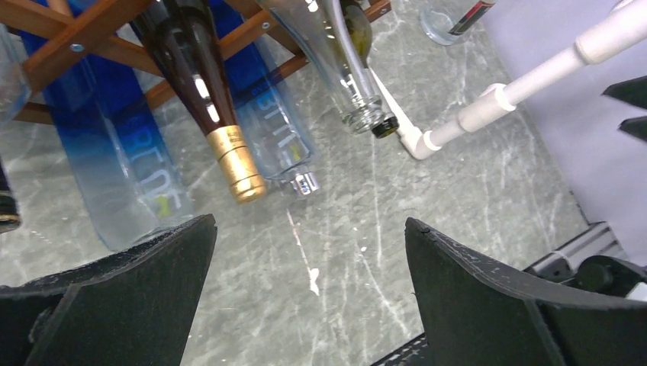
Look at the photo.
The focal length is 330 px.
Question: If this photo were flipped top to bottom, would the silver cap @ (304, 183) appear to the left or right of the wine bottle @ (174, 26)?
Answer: right

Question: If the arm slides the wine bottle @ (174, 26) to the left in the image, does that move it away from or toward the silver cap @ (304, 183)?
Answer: away from

